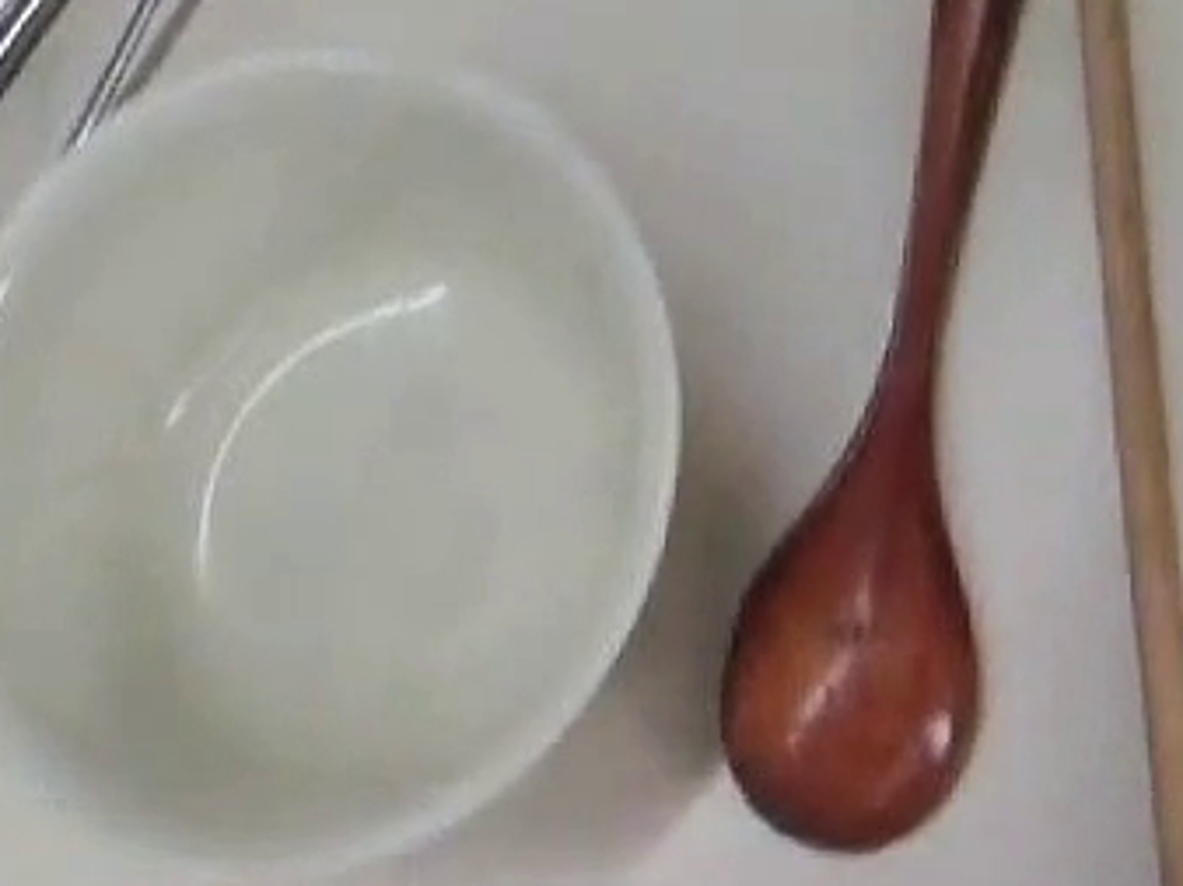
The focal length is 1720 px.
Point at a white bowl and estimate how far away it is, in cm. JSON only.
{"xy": [299, 474], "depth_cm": 31.9}
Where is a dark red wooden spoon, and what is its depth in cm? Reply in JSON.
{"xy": [852, 677], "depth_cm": 26.0}
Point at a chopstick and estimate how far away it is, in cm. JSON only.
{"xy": [1107, 64], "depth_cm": 28.2}
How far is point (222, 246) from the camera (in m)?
0.302
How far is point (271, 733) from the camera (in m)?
0.302
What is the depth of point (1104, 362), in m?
0.276
